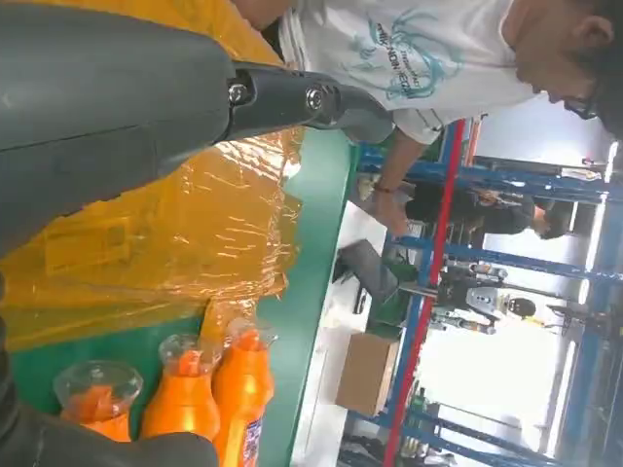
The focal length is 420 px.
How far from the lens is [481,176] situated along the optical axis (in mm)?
2102

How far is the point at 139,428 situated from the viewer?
39.9 centimetres

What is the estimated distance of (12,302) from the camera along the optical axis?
0.846 feet

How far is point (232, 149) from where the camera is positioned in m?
0.46
